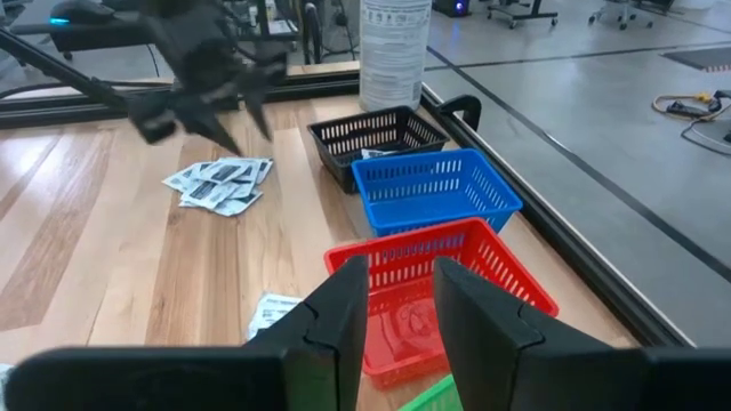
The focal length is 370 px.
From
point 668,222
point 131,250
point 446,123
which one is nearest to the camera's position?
point 131,250

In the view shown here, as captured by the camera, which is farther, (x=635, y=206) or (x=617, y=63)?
(x=617, y=63)

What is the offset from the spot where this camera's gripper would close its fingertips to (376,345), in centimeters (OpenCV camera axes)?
(-0.2, 9.6, 19.4)

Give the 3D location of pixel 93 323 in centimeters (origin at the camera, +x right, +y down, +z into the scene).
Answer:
(-23.5, 10.2, 31.5)

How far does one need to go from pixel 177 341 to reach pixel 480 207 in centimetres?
32.9

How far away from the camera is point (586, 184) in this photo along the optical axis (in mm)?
1865

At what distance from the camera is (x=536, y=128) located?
7.572 feet

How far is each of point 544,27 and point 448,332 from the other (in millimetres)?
4760

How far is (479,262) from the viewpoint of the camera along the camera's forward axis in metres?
0.341

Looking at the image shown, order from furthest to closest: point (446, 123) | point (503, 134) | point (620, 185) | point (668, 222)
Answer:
point (503, 134)
point (620, 185)
point (668, 222)
point (446, 123)

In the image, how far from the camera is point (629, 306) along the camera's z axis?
12.49 inches

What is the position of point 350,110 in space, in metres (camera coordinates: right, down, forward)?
(-0.027, -0.166, 0.644)

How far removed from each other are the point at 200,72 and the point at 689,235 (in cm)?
199.2

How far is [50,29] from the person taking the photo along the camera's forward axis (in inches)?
30.07

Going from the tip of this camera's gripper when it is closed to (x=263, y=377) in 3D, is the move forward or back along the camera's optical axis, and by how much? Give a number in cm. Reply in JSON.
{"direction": "back", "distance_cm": 7.4}

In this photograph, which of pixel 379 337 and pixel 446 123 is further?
pixel 446 123

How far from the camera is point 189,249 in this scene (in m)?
0.384

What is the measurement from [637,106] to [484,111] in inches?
42.92

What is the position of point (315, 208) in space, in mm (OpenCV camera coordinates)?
(-59, 3, 438)

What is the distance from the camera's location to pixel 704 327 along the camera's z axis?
1242 millimetres

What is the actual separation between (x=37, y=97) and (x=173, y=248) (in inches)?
18.45

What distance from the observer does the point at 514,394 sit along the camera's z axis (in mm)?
60

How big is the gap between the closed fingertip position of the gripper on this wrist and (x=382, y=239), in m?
0.210

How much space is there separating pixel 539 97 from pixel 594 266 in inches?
104.96

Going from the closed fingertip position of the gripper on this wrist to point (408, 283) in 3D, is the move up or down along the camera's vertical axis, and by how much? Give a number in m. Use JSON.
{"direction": "down", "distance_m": 0.055}

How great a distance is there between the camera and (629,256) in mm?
1491

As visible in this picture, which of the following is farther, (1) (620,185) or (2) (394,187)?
(1) (620,185)
